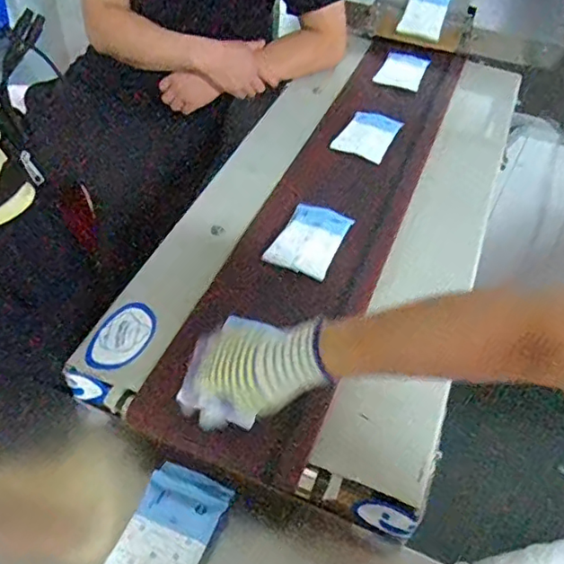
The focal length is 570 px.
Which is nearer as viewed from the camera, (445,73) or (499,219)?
(445,73)

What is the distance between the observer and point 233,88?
41.56 inches

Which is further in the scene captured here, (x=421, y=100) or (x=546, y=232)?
(x=546, y=232)

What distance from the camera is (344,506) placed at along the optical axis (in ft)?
2.07

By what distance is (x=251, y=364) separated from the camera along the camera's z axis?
1.678 ft

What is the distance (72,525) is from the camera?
3.200ft

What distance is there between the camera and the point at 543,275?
160.2cm

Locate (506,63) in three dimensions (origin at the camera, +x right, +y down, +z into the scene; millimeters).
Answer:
(464, -453, 1174)

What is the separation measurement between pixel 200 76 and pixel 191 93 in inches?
1.78

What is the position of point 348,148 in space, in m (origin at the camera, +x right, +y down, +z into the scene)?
(0.111, -0.222, 0.943)

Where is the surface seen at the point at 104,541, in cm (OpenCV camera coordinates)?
(-30.4, 44.4, 97.2)

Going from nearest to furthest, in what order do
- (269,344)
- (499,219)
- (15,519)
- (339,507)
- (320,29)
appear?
(269,344)
(339,507)
(15,519)
(320,29)
(499,219)

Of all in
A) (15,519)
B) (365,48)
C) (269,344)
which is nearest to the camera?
(269,344)

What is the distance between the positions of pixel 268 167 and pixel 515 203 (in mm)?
751

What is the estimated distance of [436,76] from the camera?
1.15m

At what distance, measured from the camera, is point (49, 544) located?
0.96m

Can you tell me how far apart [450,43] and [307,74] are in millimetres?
315

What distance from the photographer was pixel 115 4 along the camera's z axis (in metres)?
1.05

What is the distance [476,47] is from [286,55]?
15.56 inches

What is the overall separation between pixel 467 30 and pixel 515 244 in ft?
2.10

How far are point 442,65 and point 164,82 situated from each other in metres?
0.56

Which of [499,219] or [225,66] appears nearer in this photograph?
[225,66]

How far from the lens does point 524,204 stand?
4.763 ft
